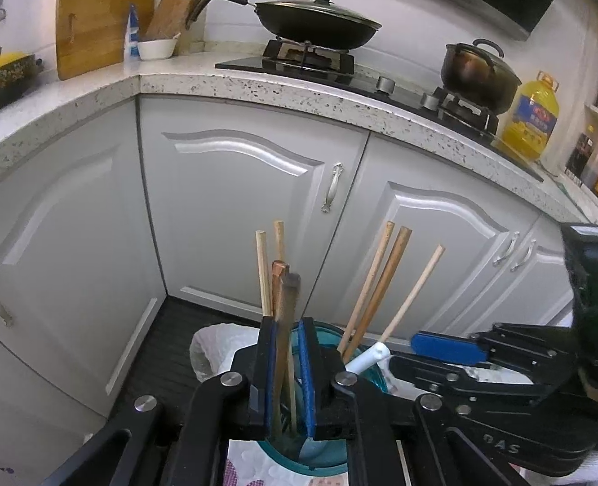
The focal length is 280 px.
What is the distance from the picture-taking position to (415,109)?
43.7 cm

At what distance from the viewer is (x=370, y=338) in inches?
32.47

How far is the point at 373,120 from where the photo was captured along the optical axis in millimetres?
398

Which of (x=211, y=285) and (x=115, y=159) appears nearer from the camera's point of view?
(x=115, y=159)

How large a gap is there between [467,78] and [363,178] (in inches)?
16.71

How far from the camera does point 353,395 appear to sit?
0.223 feet

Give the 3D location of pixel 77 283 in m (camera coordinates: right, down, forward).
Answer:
(-0.414, 0.068, 0.391)

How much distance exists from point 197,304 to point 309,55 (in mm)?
835

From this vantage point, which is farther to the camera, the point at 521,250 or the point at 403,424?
the point at 521,250

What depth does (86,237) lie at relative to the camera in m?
0.400

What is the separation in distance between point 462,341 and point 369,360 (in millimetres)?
73

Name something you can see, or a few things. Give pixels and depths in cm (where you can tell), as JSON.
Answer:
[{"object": "speckled countertop", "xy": [180, 84], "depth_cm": 39.0}, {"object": "cup", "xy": [324, 463], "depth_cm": 16.1}, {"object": "pot", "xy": [477, 75], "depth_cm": 47.8}, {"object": "cutting board", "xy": [100, 29]}, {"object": "blurred dark chopstick", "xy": [288, 308]}, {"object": "white-lined bin", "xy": [211, 348], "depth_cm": 44.8}]

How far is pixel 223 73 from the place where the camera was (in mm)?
399

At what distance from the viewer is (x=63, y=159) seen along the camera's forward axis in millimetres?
291

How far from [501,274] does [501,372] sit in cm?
31.2

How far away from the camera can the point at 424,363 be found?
0.145 m

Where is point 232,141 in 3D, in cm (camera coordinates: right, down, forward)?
(-12.0, -19.0, 48.0)

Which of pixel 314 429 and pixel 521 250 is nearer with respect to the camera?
pixel 314 429
